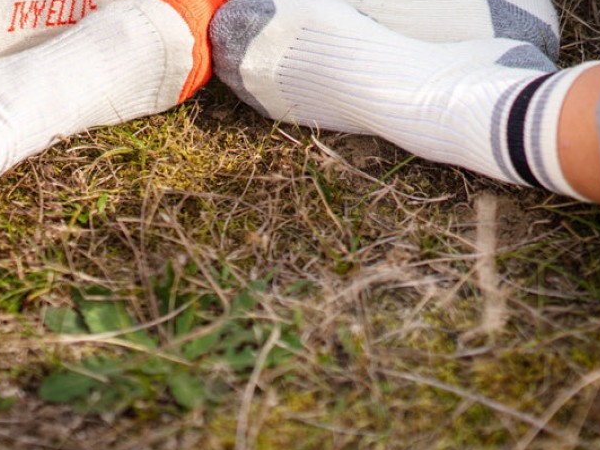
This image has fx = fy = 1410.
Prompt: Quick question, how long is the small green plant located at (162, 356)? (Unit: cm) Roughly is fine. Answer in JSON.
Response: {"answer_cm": 15}

